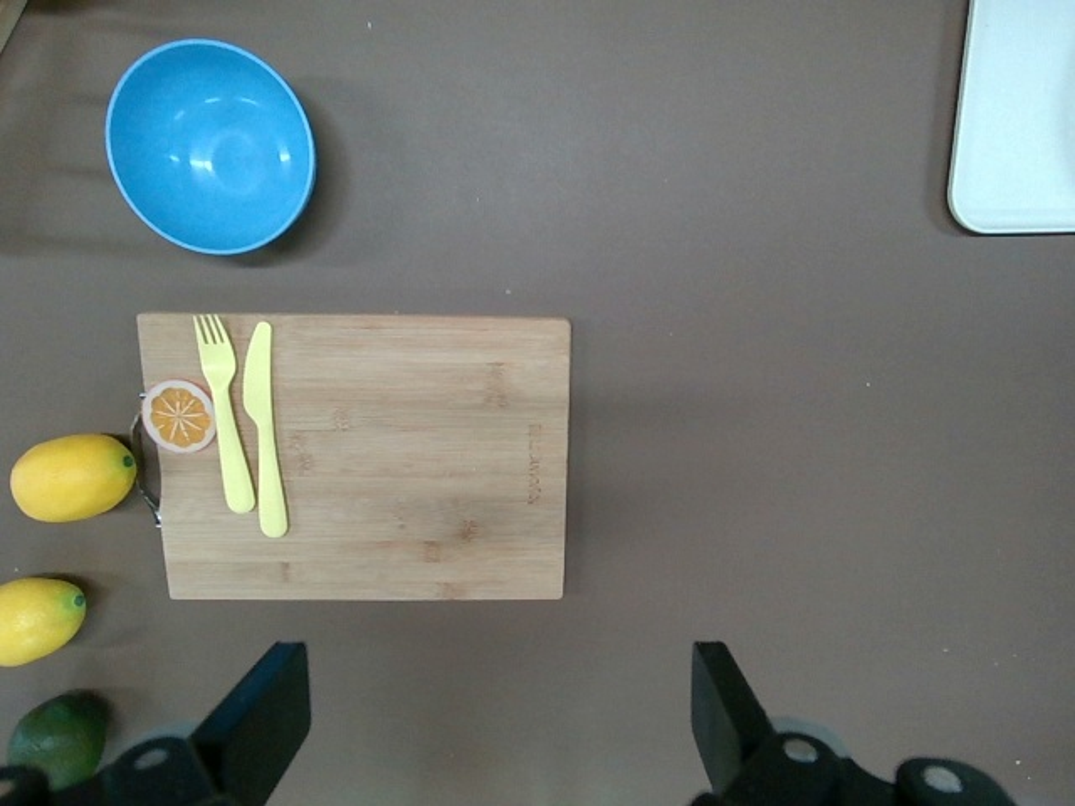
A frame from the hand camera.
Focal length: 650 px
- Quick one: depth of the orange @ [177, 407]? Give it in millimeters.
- Approximately 497 mm.
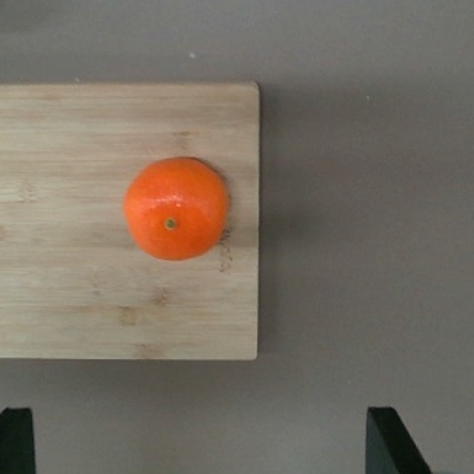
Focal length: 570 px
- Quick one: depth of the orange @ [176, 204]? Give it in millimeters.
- Approximately 381 mm.
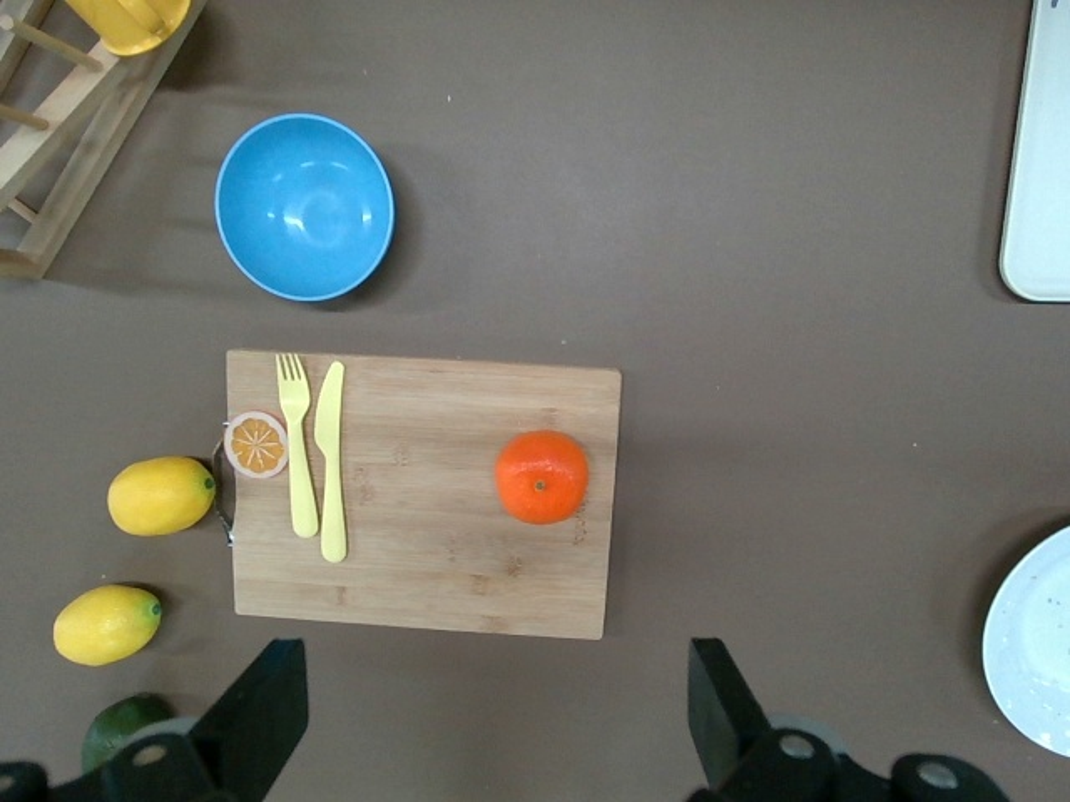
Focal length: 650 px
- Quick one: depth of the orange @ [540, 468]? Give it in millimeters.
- Approximately 485 mm.
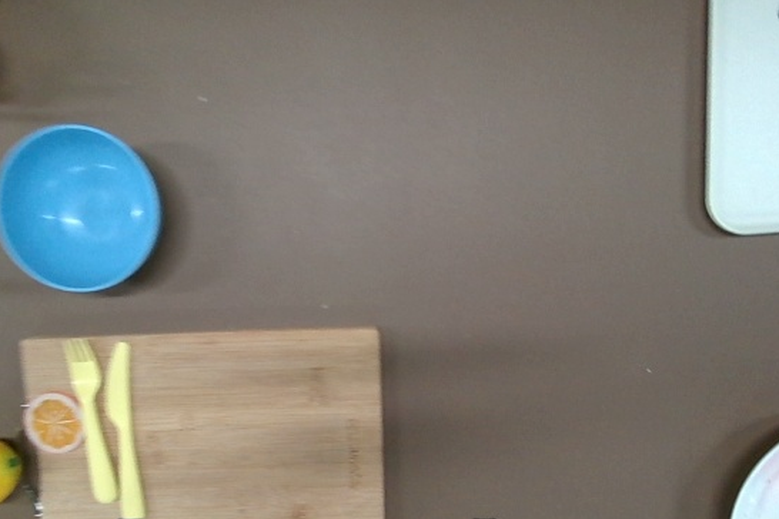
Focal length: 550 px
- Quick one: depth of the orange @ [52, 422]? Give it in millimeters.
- Approximately 507 mm.
